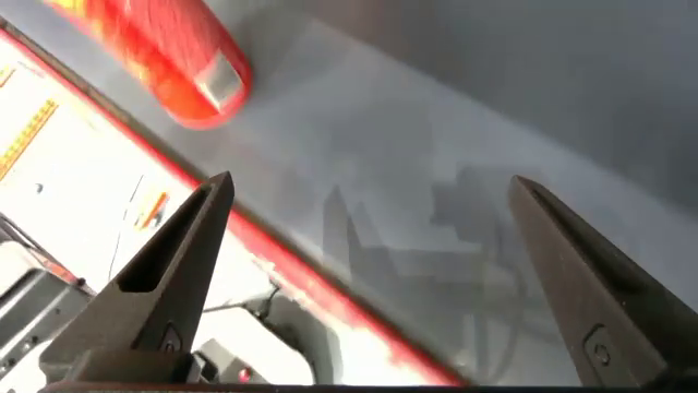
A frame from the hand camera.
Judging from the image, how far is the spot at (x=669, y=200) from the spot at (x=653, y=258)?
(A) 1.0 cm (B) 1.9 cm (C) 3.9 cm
(C)
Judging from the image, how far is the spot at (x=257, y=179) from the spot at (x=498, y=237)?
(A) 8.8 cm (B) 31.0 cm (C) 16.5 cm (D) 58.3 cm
(C)
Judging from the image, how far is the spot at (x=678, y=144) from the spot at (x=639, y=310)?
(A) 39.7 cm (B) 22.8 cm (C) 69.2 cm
(B)
